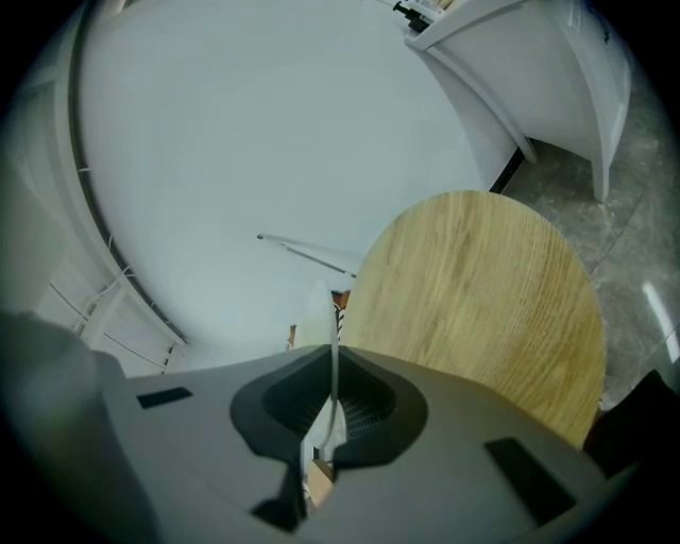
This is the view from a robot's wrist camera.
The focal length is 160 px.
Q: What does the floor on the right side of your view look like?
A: It is a shiny grey floor with a bright reflection on it.
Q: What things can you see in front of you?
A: I can see a rounded wooden top, a thin metallic rod, a white piece of furniture, a pale wall, a grey floor and my own gripper.
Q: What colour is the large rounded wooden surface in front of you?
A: Light yellowish brown
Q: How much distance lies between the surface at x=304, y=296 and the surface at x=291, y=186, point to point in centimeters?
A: 80.0
